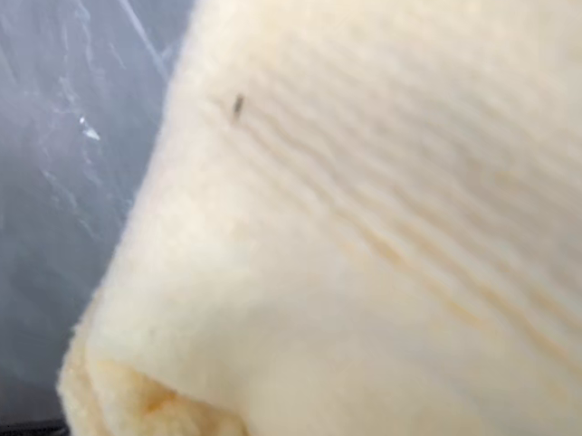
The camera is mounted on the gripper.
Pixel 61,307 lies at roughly 13.3 cm from the camera.
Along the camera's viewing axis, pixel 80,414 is 9.8 cm out.
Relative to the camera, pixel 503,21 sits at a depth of 6.6 cm.
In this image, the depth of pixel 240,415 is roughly 9.3 cm.
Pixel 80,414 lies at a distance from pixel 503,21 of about 8.1 cm.
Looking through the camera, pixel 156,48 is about 10.8 cm away.
